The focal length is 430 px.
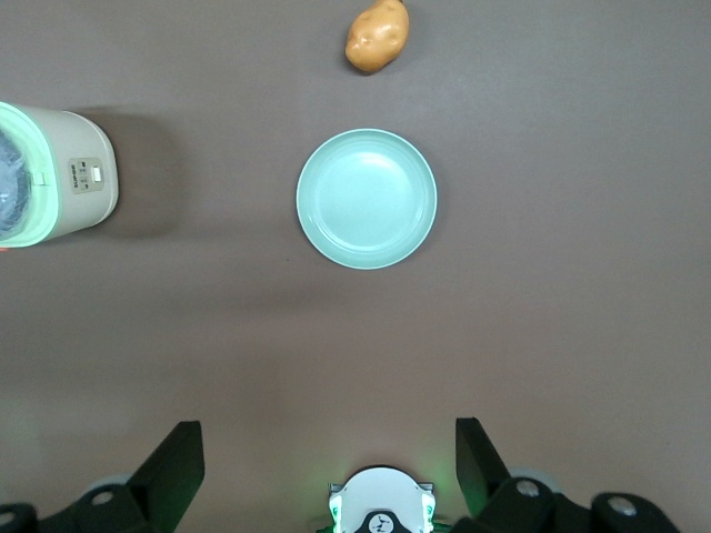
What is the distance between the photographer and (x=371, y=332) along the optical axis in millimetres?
682

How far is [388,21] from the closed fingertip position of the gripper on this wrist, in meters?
0.504

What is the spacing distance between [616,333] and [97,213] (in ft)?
2.590

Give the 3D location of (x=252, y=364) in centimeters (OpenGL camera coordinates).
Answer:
(-17.8, -16.1, -70.4)

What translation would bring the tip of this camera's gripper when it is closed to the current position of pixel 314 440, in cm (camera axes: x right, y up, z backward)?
(-7.0, -24.8, -58.7)

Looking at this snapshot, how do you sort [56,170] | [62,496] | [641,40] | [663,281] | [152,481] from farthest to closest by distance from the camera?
[62,496], [663,281], [641,40], [56,170], [152,481]

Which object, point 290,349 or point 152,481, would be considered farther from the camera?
point 290,349

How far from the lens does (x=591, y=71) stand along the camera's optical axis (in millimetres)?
569

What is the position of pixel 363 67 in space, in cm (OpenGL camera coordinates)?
(0.4, 25.8, -55.0)

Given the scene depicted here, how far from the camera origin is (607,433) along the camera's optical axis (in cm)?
72.3

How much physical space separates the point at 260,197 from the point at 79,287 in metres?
0.333

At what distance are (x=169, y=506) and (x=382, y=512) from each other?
2.193 ft

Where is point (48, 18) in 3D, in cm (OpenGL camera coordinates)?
(-41.8, 33.4, -56.9)

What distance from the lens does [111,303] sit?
26.82 inches

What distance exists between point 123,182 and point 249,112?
0.217m

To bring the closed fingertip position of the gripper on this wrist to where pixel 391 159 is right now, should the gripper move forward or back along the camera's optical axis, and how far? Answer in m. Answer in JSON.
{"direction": "forward", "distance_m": 0.441}

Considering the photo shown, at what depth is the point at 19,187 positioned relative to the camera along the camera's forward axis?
457mm

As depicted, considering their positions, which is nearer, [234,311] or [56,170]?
[56,170]

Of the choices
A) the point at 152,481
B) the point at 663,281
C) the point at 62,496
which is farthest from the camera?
the point at 62,496

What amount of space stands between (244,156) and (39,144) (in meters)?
0.240

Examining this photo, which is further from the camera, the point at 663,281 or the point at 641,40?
the point at 663,281

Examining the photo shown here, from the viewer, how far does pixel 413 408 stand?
2.357 ft

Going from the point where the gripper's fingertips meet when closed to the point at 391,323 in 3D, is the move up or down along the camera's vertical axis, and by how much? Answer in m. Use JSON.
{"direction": "down", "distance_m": 0.036}

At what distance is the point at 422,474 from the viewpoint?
757 millimetres

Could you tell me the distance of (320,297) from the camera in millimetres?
667

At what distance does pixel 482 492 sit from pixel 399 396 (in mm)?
629

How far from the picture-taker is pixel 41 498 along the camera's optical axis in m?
0.796
